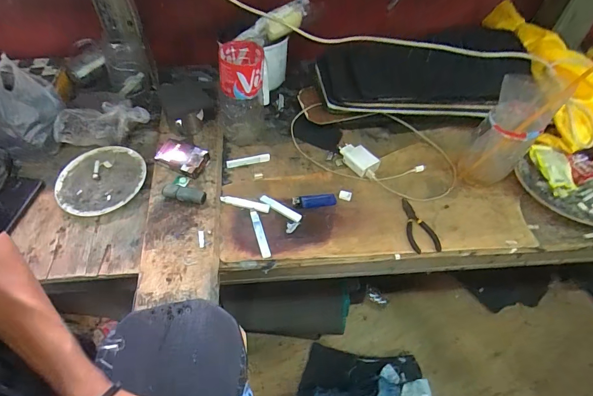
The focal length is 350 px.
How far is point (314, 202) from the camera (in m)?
0.657
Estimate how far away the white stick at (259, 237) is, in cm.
61.1
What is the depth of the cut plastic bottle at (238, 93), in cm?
72.1
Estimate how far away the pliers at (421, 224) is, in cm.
62.0
